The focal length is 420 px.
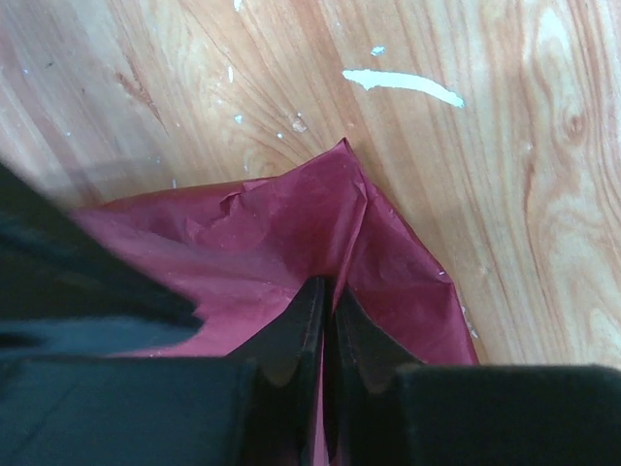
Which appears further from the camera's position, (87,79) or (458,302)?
(87,79)

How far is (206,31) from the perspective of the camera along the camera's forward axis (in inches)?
5.27

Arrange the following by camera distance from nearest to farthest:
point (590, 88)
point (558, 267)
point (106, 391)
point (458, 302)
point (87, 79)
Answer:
1. point (106, 391)
2. point (590, 88)
3. point (558, 267)
4. point (458, 302)
5. point (87, 79)

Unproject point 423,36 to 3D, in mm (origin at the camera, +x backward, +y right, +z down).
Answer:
(-105, 29, -50)

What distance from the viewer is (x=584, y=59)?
0.091m

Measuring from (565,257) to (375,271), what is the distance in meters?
0.057

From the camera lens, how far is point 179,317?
0.392 feet

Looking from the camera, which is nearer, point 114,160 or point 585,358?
point 585,358

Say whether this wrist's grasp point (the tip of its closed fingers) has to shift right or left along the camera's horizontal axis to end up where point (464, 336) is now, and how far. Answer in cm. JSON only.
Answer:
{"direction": "right", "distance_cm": 4.6}

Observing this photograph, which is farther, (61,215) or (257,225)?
(257,225)

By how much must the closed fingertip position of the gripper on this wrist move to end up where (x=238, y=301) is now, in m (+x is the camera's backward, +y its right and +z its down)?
(-0.021, -0.036, 0.008)

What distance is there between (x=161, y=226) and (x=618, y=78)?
0.156m

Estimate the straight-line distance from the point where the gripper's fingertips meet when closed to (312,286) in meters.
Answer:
0.016

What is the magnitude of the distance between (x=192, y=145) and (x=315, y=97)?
55mm

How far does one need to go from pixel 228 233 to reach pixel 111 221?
60 mm

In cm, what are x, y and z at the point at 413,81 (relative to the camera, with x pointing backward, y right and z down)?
(-11.1, 2.8, -4.1)

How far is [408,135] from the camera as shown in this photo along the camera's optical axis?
11.8cm

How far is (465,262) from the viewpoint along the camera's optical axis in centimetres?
12.7

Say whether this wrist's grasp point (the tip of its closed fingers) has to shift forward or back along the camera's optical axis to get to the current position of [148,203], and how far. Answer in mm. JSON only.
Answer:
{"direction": "forward", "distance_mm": 25}

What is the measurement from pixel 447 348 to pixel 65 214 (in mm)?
122

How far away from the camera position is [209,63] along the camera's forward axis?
0.454 feet

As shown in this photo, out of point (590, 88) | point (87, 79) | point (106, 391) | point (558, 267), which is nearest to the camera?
point (106, 391)

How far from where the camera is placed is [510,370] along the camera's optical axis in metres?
0.033

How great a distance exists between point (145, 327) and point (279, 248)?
5.6 centimetres

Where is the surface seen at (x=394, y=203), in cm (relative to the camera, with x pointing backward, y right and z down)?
(-12.9, 2.6, -0.9)

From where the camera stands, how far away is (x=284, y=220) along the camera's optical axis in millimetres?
148

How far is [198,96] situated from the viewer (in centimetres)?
14.6
